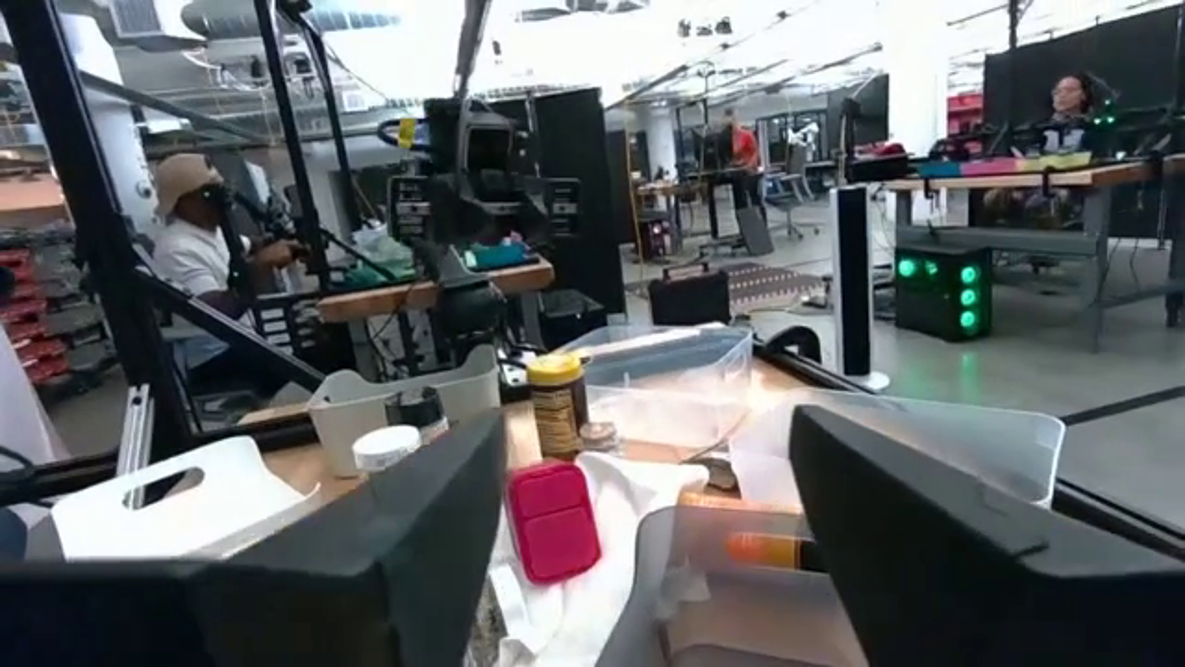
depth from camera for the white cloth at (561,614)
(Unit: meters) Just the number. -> 0.335
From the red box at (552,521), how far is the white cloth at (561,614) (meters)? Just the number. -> 0.051
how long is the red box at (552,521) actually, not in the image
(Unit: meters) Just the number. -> 0.068
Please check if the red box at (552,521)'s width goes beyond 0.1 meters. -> no
